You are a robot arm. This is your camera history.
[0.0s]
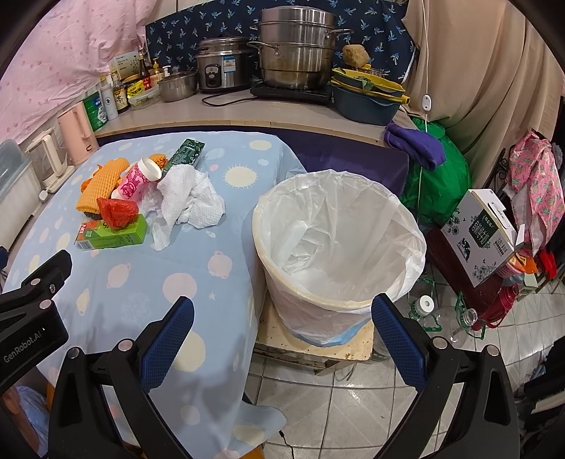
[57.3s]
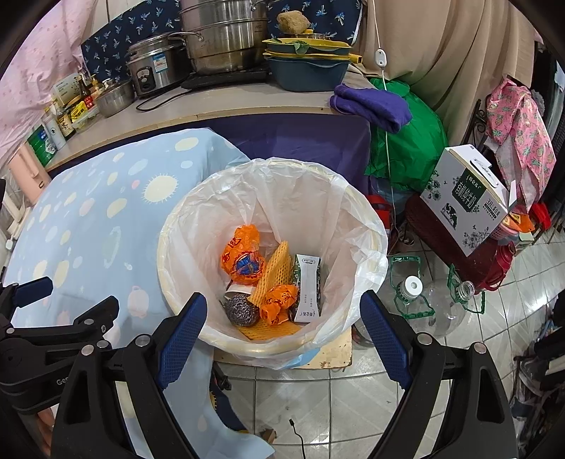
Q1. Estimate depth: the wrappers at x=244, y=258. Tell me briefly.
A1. About 13.1 inches from the camera.

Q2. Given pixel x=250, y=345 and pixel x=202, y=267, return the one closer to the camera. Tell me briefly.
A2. Pixel x=250, y=345 is closest.

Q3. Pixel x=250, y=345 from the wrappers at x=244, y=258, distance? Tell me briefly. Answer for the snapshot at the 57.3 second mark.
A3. It's about 7.1 inches.

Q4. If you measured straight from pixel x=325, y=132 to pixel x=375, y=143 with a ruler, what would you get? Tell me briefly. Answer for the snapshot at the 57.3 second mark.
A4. Best guess: 6.2 inches.

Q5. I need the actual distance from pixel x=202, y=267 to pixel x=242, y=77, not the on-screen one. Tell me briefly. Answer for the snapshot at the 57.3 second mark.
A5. About 21.8 inches.

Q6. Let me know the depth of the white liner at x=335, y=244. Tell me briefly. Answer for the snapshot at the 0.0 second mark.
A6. Depth: 18.4 inches.

